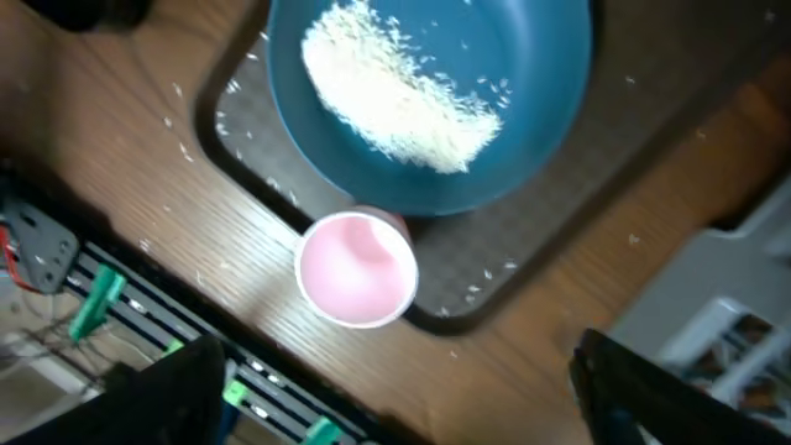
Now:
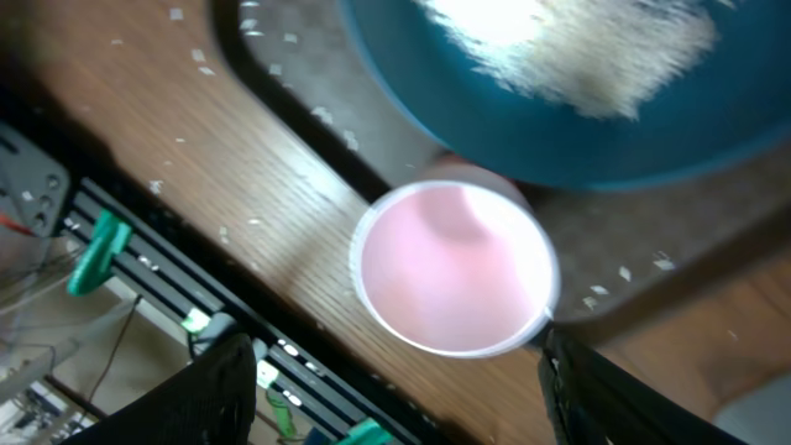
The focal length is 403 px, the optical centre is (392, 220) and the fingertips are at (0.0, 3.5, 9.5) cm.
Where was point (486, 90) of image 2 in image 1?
[377, 161]
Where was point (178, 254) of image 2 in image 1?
[164, 296]
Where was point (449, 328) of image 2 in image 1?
[362, 311]
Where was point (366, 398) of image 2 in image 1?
[319, 400]
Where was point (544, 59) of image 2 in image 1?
[411, 141]
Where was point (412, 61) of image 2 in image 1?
[329, 146]
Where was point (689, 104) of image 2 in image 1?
[493, 161]
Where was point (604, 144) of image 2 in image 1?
[450, 188]
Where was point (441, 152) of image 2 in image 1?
[356, 203]
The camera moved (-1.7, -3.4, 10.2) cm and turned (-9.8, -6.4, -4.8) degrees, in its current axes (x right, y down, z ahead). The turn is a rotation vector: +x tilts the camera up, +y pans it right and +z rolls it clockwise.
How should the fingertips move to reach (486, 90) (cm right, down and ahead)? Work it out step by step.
Same point in image 1: (377, 161)
Lens distortion: small
With the camera's turn undone = (377, 161) rotated by (9.8, 6.4, 4.8) degrees = (431, 89)
Disparity in x = 431 - 486 = -55 px
Pixels from centre = 431 - 392 = 39 px
Depth = (focal length · move right - pixels from centre · move ahead) / disparity = (403 · (-1.7) - 39 · 10.2) / (-55) = (-685.1 - 397.8) / (-55) = -1082.9 / (-55) = 19.7 cm
Right of the camera = (x - centre x) · depth / focal length = (486 - 392) · 19.7 / 403 = 4.6 cm
Down from the camera = (y - centre y) · depth / focal length = (90 - 220) · 19.7 / 403 = -6.4 cm
From the fingertips = (right, down, depth) - fingertips = (4.6, -6.4, 19.7) - (0.0, 3.5, 9.5) = (4.6, -9.9, 10.2) cm
Would the fingertips close on that exact spot? no
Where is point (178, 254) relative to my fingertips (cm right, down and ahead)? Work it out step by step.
Same point in image 1: (164, 296)
Lens distortion: small
With the camera's turn undone = (164, 296) rotated by (9.8, 6.4, 4.8) degrees = (220, 208)
Disparity in y = 208 - 254 = -46 px
Pixels from centre = 208 - 220 = -12 px
Depth = (focal length · move down - pixels from centre · move ahead) / disparity = (403 · (-3.4) - (-12) · 10.2) / (-46) = (-1370.2 - (-122.4)) / (-46) = -1247.8 / (-46) = 27.1 cm
Right of the camera = (x - centre x) · depth / focal length = (178 - 392) · 27.1 / 403 = -14.4 cm
Down from the camera = (y - centre y) · depth / focal length = (254 - 220) · 27.1 / 403 = 2.3 cm
From the fingertips = (right, down, depth) - fingertips = (-14.4, 2.3, 27.1) - (0.0, 3.5, 9.5) = (-14.4, -1.2, 17.6) cm
Would the fingertips close on that exact spot? no
